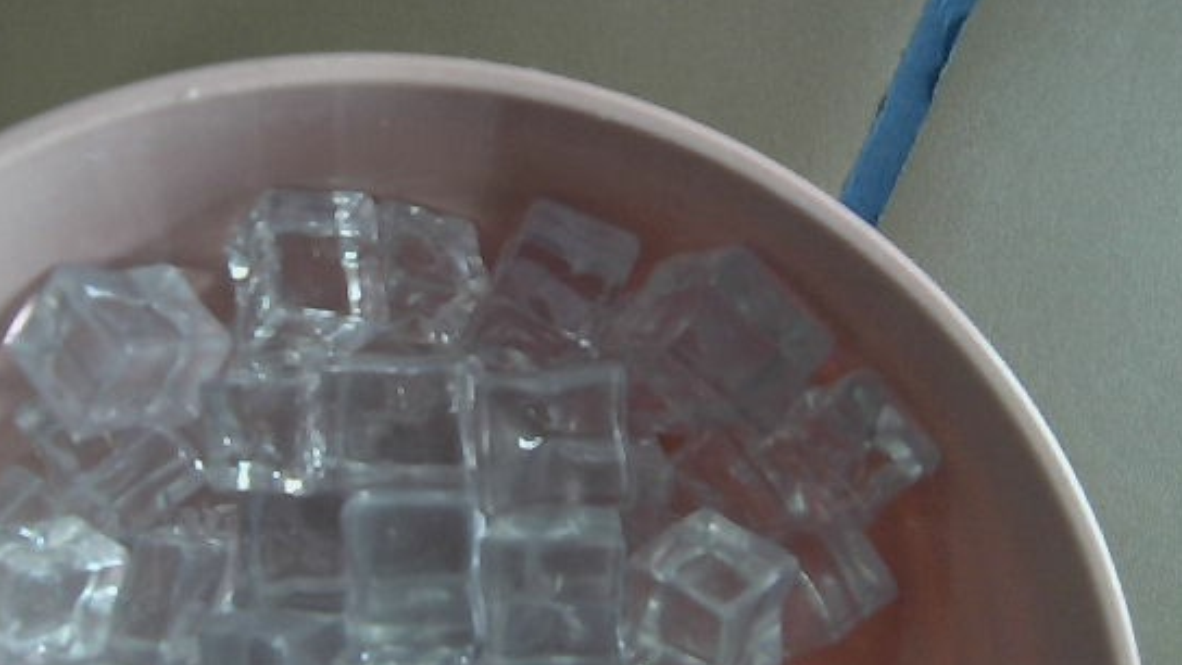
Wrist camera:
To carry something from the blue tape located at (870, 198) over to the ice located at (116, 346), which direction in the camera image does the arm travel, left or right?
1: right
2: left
2
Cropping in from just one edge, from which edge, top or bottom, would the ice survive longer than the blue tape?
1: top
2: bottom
1
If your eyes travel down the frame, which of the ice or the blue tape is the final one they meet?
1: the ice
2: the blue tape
1
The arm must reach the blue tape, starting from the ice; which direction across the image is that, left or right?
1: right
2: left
1
